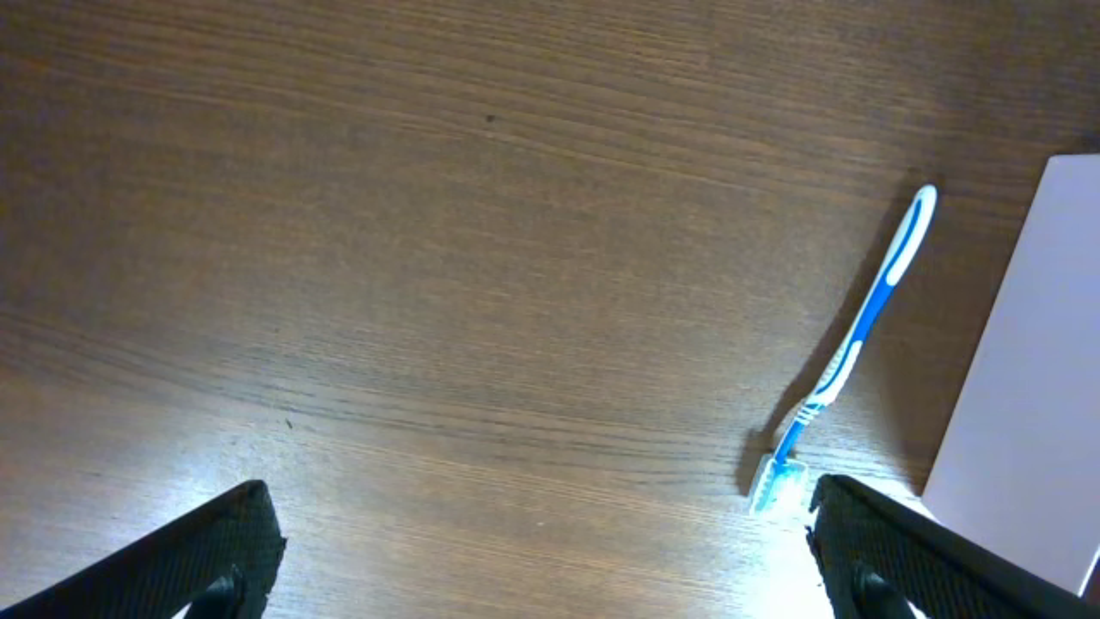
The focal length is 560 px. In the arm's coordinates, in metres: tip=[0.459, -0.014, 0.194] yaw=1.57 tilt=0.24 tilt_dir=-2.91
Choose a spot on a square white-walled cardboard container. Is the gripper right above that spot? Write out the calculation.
Square white-walled cardboard container: at (1014, 482)
Spot straight below the gripper: (572, 290)
Error right in the picture ≈ 0.194 m
Error up in the picture ≈ -0.069 m
Picture right, in the arm's axes = (cos(yaw), sin(yaw)) = (cos(1.57), sin(1.57)) = (0.001, 1.000)
Picture up, in the arm's axes = (-sin(yaw), cos(yaw)) = (-1.000, 0.001)
Move = error right * picture right + error up * picture up = 0.194 * (0.001, 1.000) + (-0.069) * (-1.000, 0.001) = (0.069, 0.194) m
New position = tip + move = (0.459, -0.014) + (0.069, 0.194) = (0.528, 0.180) m
Distance to move = sqrt(0.069^2 + 0.194^2) = 0.206 m
Lined up (within 0.02 m)? 0.206 >= 0.02, so no
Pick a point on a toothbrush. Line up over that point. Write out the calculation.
Toothbrush: at (781, 480)
Spot straight below the gripper: (572, 290)
Error right in the picture ≈ 0.115 m
Error up in the picture ≈ -0.100 m
Picture right, in the arm's axes = (cos(yaw), sin(yaw)) = (cos(1.57), sin(1.57)) = (0.001, 1.000)
Picture up, in the arm's axes = (-sin(yaw), cos(yaw)) = (-1.000, 0.001)
Move = error right * picture right + error up * picture up = 0.115 * (0.001, 1.000) + (-0.100) * (-1.000, 0.001) = (0.100, 0.115) m
New position = tip + move = (0.459, -0.014) + (0.100, 0.115) = (0.559, 0.101) m
Distance to move = sqrt(0.100^2 + 0.115^2) = 0.152 m
Lined up before moving (within 0.02 m)? 0.152 >= 0.02, so no
